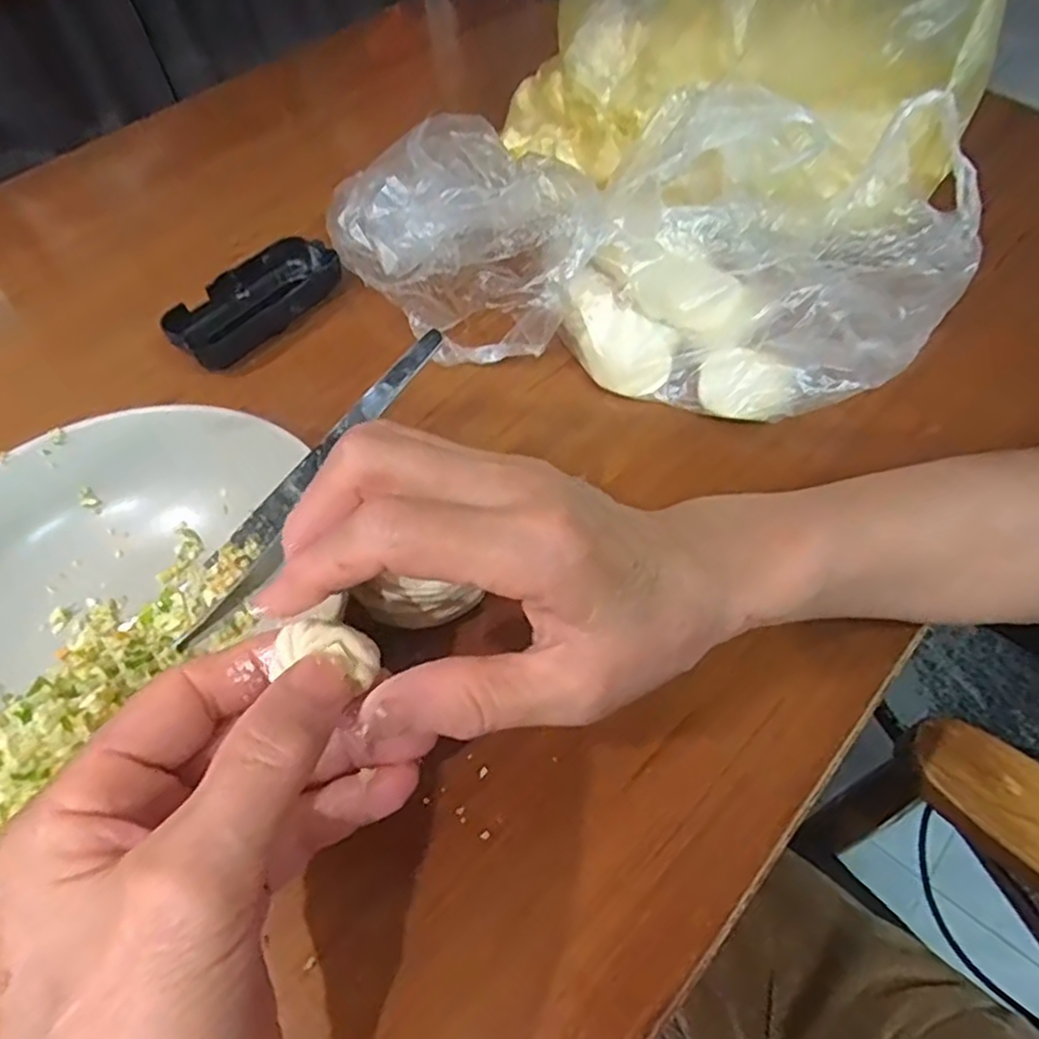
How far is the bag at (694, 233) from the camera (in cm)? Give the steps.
Endpoints: (328, 233), (980, 233)
Real size ≈ 36.7 cm
Size in the image = 980 - 328 = 652 px
Focal length ≈ 710 px
Depth = focal length × real size / size in the image = 710 × 36.7 / 652 = 40.0 cm
